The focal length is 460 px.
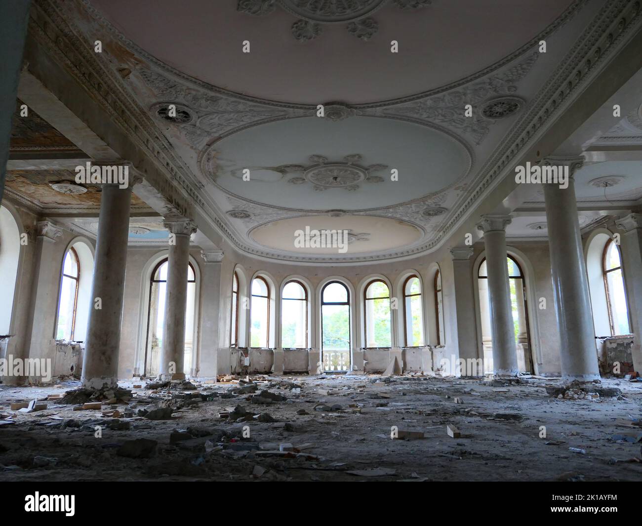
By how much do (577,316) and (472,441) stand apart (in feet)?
17.0

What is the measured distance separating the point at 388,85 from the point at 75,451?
6781 mm

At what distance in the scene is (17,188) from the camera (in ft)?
37.4

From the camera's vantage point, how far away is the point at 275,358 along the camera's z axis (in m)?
20.0

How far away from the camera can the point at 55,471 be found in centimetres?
292

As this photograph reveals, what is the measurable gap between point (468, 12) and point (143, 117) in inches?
228

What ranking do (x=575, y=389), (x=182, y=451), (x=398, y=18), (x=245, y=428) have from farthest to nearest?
(x=575, y=389), (x=398, y=18), (x=245, y=428), (x=182, y=451)

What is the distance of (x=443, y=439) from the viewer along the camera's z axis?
4.06 m

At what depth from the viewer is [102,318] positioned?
7859mm

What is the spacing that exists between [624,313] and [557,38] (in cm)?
1221

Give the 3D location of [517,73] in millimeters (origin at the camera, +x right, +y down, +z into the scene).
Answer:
(3131, -3025, 7363)

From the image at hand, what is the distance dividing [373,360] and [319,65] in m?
15.4

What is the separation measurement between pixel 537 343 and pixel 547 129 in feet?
33.4

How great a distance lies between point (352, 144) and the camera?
9.91 m

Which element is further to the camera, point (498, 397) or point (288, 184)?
point (288, 184)

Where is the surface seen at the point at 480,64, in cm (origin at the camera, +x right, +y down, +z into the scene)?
(249, -309, 720)

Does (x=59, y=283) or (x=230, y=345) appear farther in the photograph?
(x=230, y=345)

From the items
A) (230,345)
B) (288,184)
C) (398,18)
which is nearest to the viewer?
(398,18)

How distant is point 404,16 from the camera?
6105 millimetres

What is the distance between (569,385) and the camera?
25.9 feet

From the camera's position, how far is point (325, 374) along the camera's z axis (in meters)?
19.4

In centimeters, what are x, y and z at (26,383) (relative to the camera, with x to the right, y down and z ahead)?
(-774, 316, 1214)

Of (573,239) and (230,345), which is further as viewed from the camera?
(230,345)
